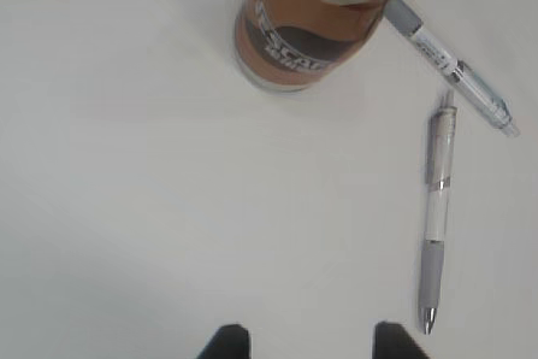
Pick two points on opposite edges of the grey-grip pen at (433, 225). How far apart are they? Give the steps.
Physical size ≈ 14.9 cm
Edges: (424, 331), (445, 93)
Apparent size = sqrt((445 - 424)^2 + (331 - 93)^2) = 239 px
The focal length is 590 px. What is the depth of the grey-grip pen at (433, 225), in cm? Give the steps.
Distance from the camera = focal length * physical size / apparent size = 590 * 14.9 / 239 = 36.8 cm
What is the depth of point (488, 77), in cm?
38.7
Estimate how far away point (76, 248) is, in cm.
29.8
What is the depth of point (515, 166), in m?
0.390
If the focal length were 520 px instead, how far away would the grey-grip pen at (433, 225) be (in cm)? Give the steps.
Distance from the camera = focal length * physical size / apparent size = 520 * 14.9 / 239 = 32.4 cm
